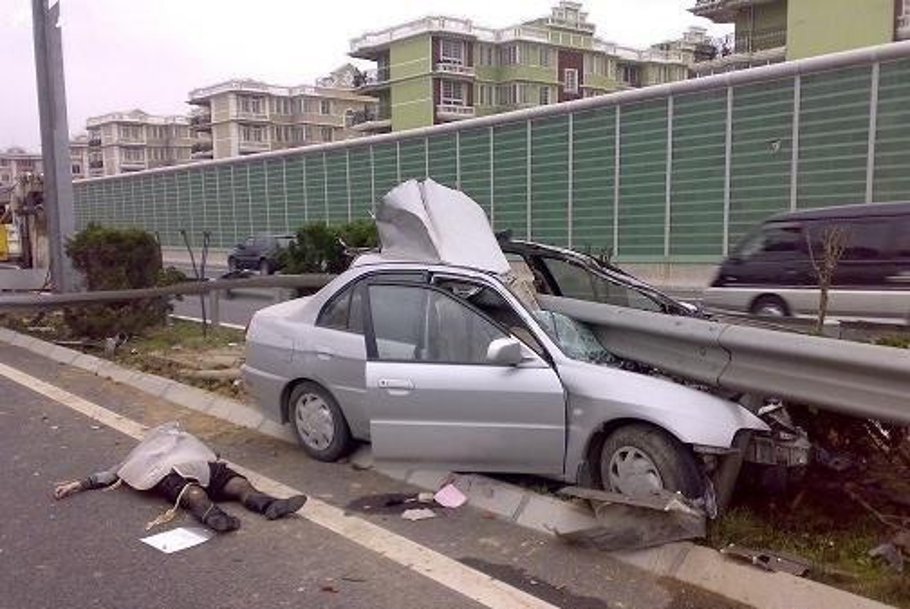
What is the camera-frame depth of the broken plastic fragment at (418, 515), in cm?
503.9
